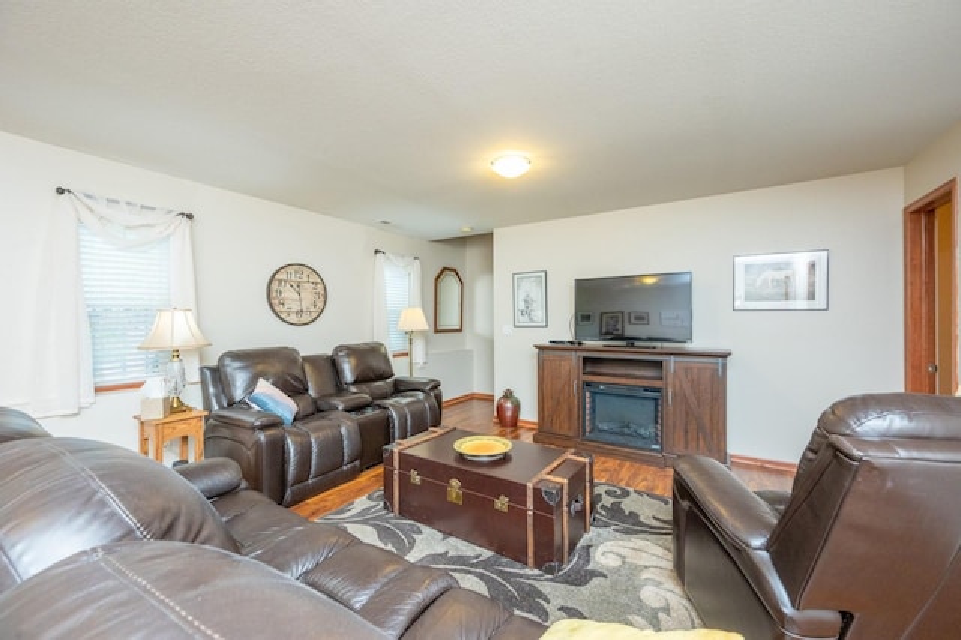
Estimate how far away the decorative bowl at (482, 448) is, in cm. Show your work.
Opposite edges: (453, 446), (510, 450)
Physical size ≈ 35.9 cm
Apparent size = √((510 − 453)² + (450 − 446)²) = 57 px
Focal length ≈ 400 px
Distance from the camera = focal length × physical size / apparent size = 400 × 35.9 / 57 = 251.9 cm
